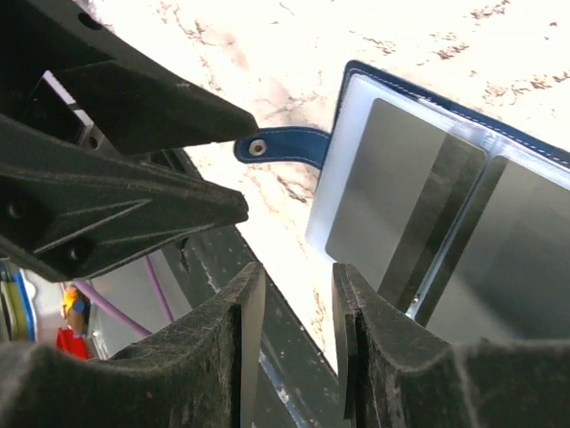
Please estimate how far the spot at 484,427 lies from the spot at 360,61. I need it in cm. Approximately 19.4 centimetres.
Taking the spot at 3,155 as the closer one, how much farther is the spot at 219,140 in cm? I'd say 7.1 centimetres.
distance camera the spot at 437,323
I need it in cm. Looks like 17.7 centimetres.
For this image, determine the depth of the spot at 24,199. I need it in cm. About 16.0 centimetres from the camera.
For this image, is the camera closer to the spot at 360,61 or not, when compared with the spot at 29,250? No
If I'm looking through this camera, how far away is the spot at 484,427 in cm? I'd estimate 3.0 centimetres.
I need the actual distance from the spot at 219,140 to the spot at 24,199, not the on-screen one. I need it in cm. Looks like 8.4 centimetres.
